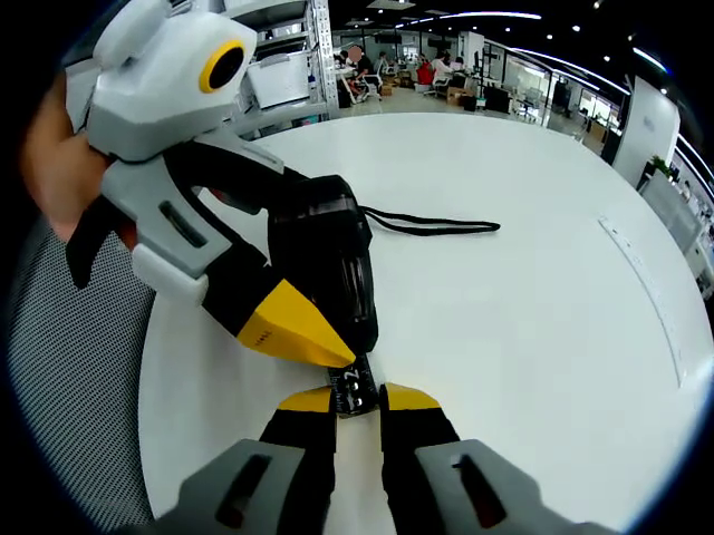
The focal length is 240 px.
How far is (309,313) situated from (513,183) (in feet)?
1.01

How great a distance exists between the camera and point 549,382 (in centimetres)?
10.8

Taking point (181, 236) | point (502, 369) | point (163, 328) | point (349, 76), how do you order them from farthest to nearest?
1. point (349, 76)
2. point (163, 328)
3. point (502, 369)
4. point (181, 236)

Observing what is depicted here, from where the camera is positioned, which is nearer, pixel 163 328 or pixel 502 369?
pixel 502 369

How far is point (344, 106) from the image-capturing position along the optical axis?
2.96m

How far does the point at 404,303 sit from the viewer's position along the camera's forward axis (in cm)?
15.7

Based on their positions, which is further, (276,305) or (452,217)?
(452,217)

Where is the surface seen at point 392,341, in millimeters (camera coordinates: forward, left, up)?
(142, -19, -41)

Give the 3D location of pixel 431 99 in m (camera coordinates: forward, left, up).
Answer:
(3.306, -1.287, 3.240)

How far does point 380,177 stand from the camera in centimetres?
25.9

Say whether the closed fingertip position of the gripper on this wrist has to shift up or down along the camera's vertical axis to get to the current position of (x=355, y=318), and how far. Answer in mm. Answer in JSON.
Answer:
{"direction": "up", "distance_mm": 43}

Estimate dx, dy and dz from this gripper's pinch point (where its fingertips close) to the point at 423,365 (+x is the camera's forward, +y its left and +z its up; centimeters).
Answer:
(0.5, -3.3, 0.8)

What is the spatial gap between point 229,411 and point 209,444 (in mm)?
31

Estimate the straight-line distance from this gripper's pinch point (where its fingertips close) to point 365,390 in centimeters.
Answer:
1.4

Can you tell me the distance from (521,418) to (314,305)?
139 millimetres

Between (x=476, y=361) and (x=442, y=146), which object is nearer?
(x=476, y=361)

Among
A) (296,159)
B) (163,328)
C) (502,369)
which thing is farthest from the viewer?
(296,159)

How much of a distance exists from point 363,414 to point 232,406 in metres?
0.08

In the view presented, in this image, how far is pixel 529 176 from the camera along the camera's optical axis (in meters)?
0.26

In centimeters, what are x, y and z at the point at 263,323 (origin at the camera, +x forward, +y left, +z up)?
(7.7, 3.4, -1.7)

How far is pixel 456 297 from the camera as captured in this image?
0.514ft

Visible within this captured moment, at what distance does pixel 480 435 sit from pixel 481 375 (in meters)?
0.04

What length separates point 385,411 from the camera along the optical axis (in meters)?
0.09

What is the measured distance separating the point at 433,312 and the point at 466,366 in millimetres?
43

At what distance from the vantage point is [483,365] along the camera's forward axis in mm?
125

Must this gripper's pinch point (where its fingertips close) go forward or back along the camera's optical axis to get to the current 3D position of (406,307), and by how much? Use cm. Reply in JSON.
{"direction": "forward", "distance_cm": 3.0}

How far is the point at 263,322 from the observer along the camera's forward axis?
0.08 metres
